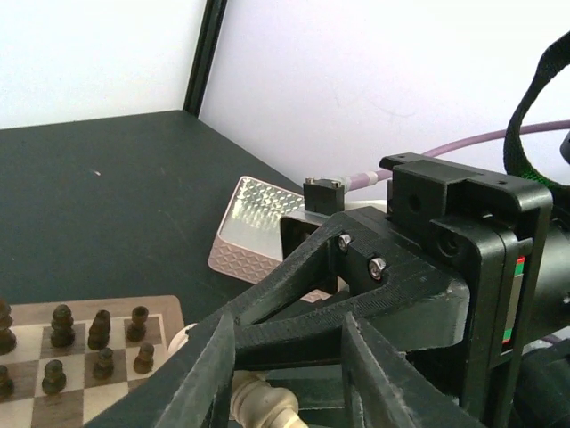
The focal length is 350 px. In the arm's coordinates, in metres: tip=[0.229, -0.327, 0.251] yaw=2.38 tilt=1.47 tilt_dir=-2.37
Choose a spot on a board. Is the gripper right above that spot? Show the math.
Board: pixel (85, 396)
Where the gripper would land: (285, 342)
Gap right in the picture ≈ -0.082 m
Gap up in the picture ≈ 0.082 m, after correcting for the viewing angle (in raw pixels, the point is below the landing spot)
Picture right, in the arm's axes = (cos(yaw), sin(yaw)) = (cos(2.38), sin(2.38)) = (-0.724, 0.690)
Picture up, in the arm's axes = (-sin(yaw), cos(yaw)) = (-0.690, -0.724)
Move = gap right × picture right + gap up × picture up = -0.082 × (-0.724, 0.690) + 0.082 × (-0.690, -0.724) = (0.003, -0.116) m
Target = tip + move = (0.229, -0.327) + (0.003, -0.116) = (0.232, -0.443) m
Length of the move = √(0.003² + (-0.116)²) = 0.116 m
Lined up (within 0.02 m)? 0.116 ≥ 0.02, so no
